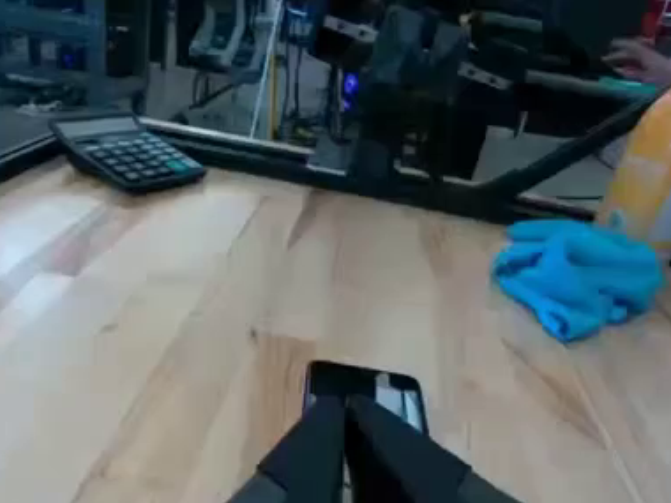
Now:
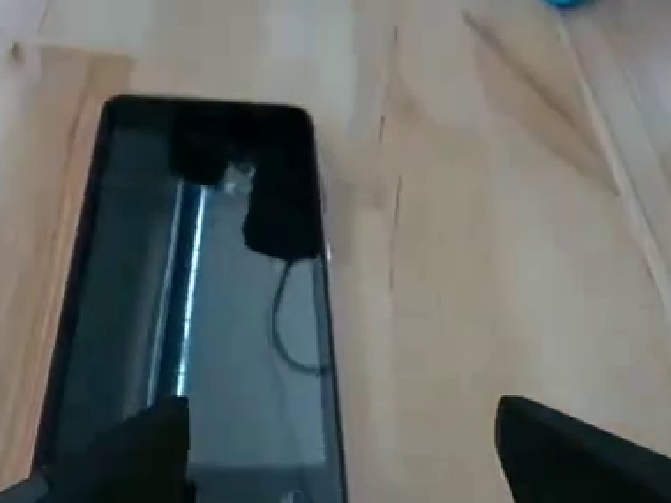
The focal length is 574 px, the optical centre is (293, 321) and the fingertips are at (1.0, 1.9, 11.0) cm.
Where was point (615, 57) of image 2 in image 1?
[603, 377]
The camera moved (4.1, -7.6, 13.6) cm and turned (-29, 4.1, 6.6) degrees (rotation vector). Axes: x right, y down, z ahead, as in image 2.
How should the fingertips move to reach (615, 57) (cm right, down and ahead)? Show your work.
Match in image 1: (603, 377)
Lens distortion: small
With the camera's turn undone = (603, 377) rotated by (29, -4.1, -6.6) degrees = (566, 38)
Disparity in x = 566 − 615 = -49 px
Pixels from centre = 566 − 293 = 273 px
Depth = (focal length × move right − pixels from centre × move ahead) ÷ disparity = (574 × 4.1 − 273 × 13.6) ÷ (-49) = (2353.4 − 3712.8) ÷ (-49) = -1359.4 ÷ (-49) = 27.7 cm
Right of the camera ≈ 15.7 cm
Down from the camera ≈ -13.0 cm
From the fingertips = (right, down, depth) − fingertips = (15.7, -13.0, 27.7) − (1.0, 1.9, 11.0) = (14.7, -14.9, 16.7) cm
Would closing now pinch that exact spot? no
